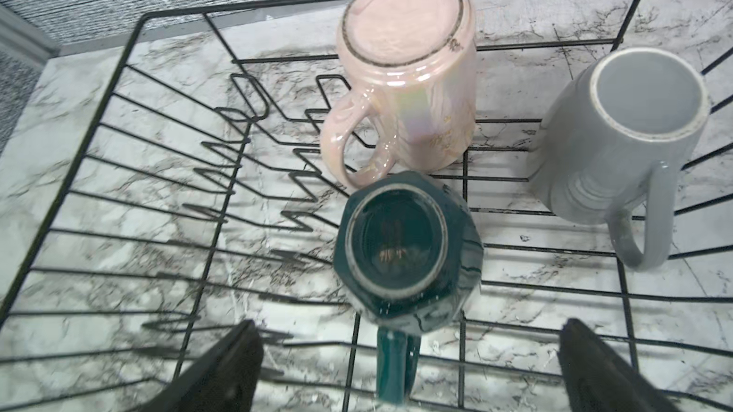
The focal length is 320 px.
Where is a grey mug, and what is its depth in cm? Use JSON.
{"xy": [620, 132], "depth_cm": 15.0}
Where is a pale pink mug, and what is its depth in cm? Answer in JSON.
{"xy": [408, 74], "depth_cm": 16.9}
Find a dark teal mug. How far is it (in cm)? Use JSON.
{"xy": [404, 250], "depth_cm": 13.8}
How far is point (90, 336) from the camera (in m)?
0.30
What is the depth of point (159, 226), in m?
0.33
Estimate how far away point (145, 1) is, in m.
0.46
